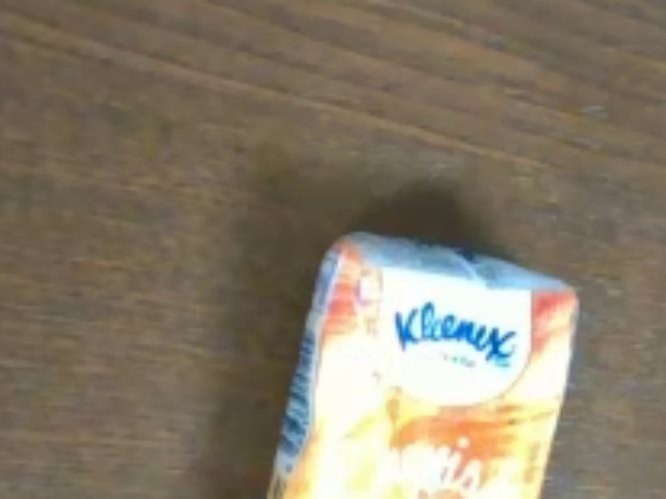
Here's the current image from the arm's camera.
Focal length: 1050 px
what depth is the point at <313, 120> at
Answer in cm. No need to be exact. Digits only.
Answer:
23
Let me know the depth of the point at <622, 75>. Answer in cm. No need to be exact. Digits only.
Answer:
24
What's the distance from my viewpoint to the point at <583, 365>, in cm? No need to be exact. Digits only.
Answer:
24
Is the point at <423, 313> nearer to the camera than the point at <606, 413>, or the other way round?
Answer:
point at <423, 313>
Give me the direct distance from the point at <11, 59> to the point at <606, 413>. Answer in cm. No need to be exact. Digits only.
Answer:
15
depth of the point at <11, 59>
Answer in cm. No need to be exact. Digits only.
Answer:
21
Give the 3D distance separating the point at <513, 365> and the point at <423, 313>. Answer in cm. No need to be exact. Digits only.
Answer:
2
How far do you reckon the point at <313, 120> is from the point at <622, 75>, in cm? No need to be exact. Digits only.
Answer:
7
